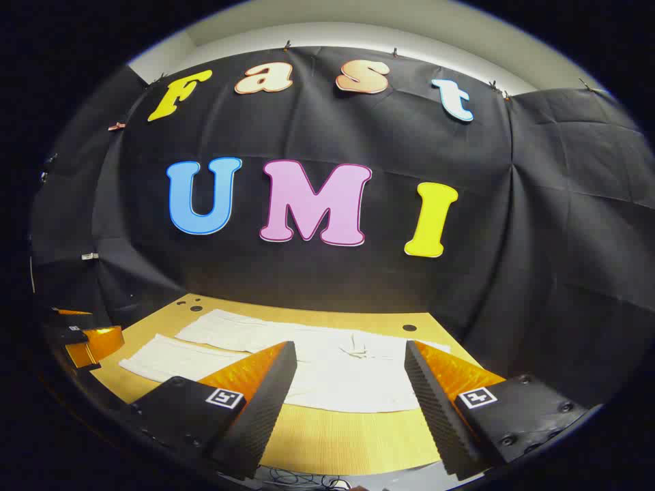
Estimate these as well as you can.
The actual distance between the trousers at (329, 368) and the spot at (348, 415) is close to 17.1cm.
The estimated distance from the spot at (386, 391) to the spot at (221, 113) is 103.9cm.
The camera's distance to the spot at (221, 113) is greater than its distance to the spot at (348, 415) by 25.7cm.
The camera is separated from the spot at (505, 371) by 59.7cm.
